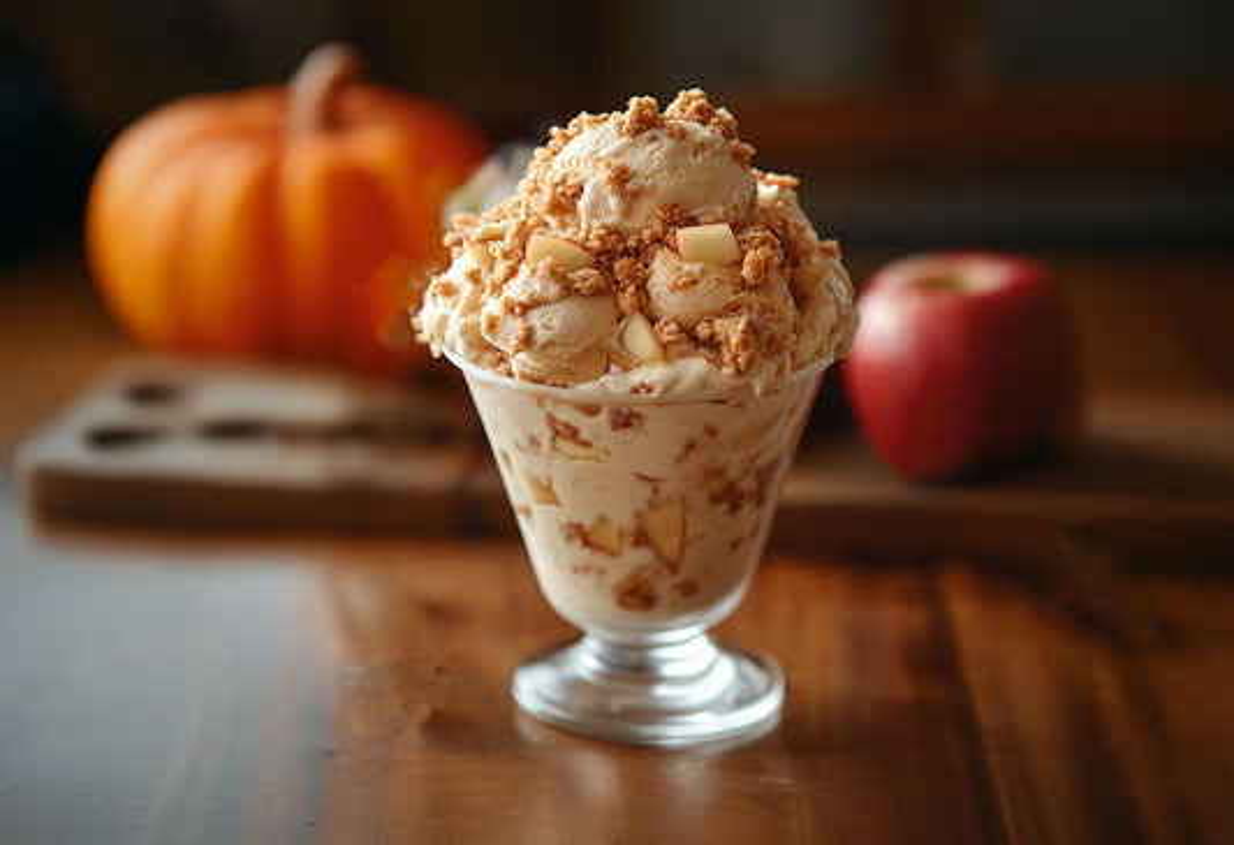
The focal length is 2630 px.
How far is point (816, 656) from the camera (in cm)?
80.5
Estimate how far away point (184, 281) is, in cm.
104.9
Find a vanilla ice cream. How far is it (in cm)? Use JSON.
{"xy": [642, 355], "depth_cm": 70.1}
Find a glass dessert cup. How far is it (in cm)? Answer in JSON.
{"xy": [647, 547], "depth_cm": 73.0}
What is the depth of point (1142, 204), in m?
1.330
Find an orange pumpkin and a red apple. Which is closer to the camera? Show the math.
Orange pumpkin: at (276, 216), depth ~ 103.8 cm
Red apple: at (959, 362), depth ~ 88.6 cm
Compare the depths: 88.6 < 103.8
Closer: red apple
